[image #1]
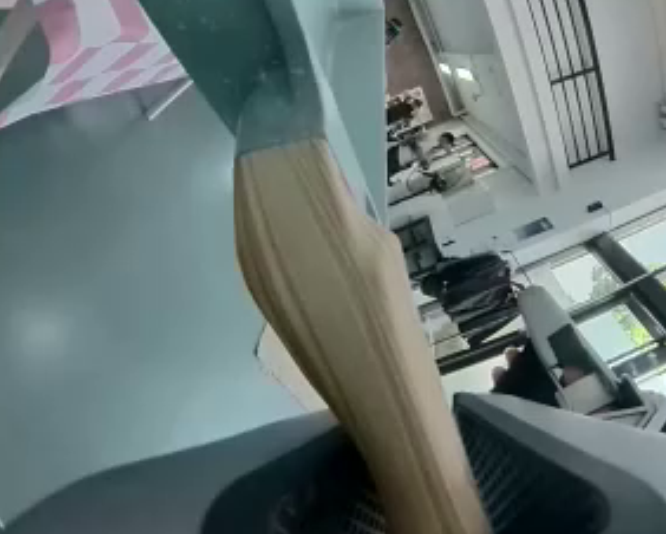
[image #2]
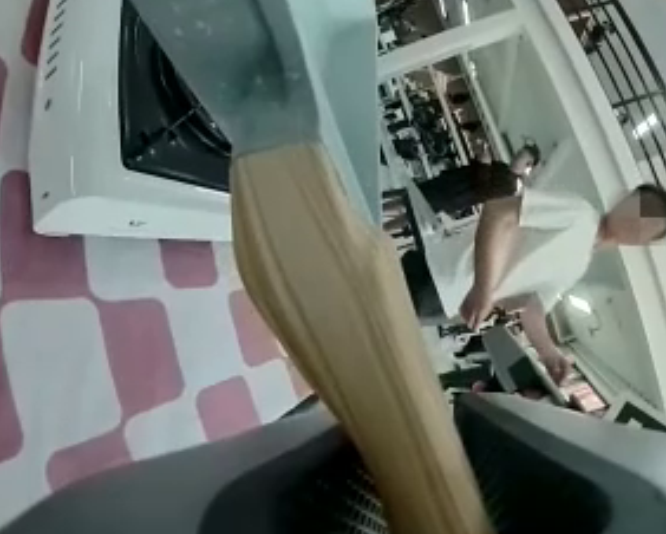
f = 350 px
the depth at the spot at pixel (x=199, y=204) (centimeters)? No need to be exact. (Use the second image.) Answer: 28 centimeters
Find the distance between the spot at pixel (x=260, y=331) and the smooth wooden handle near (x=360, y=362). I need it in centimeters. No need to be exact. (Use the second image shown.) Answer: 35 centimeters
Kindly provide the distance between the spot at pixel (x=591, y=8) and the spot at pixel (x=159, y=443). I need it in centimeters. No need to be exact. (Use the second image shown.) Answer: 519 centimeters
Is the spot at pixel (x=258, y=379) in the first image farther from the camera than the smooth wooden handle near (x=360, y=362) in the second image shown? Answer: yes
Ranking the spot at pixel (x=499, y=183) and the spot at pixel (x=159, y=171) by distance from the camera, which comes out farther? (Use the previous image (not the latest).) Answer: the spot at pixel (x=499, y=183)
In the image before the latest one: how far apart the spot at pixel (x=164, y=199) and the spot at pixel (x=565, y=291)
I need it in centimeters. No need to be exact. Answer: 380 centimeters
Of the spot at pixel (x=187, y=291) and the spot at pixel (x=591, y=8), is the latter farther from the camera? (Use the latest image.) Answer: yes
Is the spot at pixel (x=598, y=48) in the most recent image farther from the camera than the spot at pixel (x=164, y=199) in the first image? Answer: yes
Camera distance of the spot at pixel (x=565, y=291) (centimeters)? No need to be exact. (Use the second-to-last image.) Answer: 338 centimeters
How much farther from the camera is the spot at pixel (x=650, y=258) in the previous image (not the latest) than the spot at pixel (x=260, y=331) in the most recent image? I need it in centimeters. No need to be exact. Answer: 253 centimeters
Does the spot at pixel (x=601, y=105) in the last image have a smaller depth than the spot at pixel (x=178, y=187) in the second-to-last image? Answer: no
